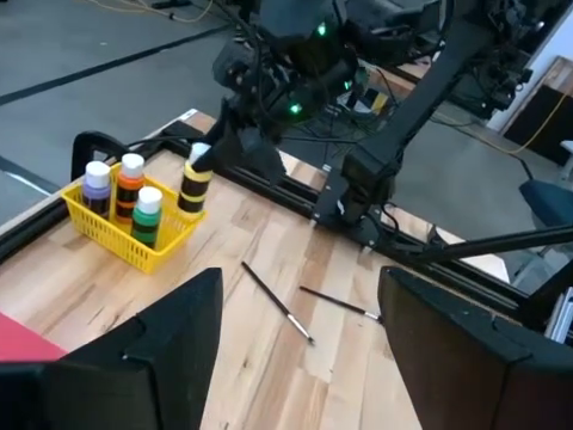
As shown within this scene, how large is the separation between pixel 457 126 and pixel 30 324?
478.5 centimetres

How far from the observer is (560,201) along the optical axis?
217.4cm

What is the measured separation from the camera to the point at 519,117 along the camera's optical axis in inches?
177.82

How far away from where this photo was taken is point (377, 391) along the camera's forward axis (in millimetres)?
484

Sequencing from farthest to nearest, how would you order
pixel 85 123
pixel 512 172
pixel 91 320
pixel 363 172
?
pixel 512 172
pixel 85 123
pixel 363 172
pixel 91 320

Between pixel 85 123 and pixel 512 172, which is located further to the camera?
pixel 512 172

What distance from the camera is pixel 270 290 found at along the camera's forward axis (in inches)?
21.40

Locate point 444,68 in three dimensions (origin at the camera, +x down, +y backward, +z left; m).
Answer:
(-0.215, -0.576, -0.232)

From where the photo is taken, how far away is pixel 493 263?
81.3 cm

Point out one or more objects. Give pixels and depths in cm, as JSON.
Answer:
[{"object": "yellow-and-black paint bottle", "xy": [196, 185], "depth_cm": 45.7}]

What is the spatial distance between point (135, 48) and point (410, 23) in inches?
130.30

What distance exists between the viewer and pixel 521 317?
698 millimetres

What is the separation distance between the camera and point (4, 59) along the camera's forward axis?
2.363 m

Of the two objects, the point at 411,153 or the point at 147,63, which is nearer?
the point at 147,63

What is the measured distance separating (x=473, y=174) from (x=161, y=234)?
140.33 inches

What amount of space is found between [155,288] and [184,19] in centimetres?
449.7

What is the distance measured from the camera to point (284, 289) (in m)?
0.558

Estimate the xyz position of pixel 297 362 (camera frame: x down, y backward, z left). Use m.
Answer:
(0.181, -0.474, -0.013)
